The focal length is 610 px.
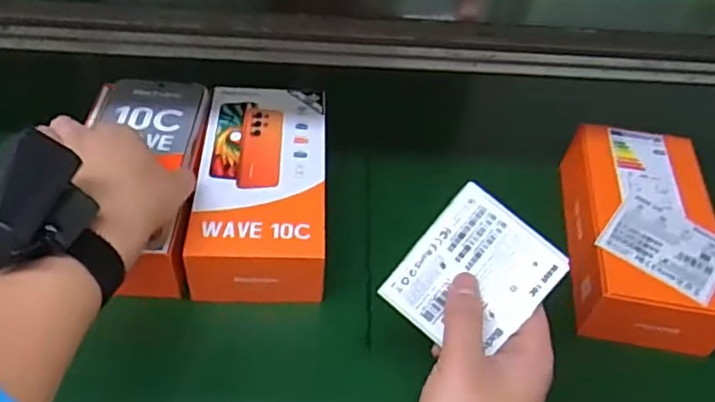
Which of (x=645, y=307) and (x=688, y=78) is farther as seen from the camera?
(x=688, y=78)

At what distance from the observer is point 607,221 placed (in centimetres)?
46.9

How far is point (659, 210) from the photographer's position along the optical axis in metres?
0.486

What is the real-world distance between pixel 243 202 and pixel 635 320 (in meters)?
0.299

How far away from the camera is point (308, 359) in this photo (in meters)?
0.460

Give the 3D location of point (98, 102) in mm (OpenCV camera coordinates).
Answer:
(-221, -84, 519)

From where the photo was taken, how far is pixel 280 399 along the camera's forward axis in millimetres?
453

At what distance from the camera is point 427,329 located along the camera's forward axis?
34.7 cm

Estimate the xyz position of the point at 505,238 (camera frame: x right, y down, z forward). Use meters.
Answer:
(0.084, 0.021, 0.345)

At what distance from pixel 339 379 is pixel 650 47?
0.605 metres

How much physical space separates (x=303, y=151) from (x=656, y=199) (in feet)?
0.953

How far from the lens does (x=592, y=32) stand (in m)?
0.779

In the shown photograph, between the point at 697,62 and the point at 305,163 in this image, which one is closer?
the point at 305,163

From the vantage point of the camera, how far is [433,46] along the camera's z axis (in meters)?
0.720

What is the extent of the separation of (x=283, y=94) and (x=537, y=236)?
28.7cm

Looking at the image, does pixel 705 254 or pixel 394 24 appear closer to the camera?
pixel 705 254

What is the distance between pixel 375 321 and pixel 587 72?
428mm

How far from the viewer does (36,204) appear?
282 mm

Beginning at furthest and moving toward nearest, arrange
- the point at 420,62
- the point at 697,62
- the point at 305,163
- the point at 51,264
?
the point at 697,62, the point at 420,62, the point at 305,163, the point at 51,264

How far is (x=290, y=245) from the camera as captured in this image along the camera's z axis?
432 millimetres

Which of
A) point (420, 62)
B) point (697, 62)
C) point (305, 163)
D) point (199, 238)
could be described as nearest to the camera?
point (199, 238)

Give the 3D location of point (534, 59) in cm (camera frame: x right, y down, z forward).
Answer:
(20.9, -16.7, 72.0)
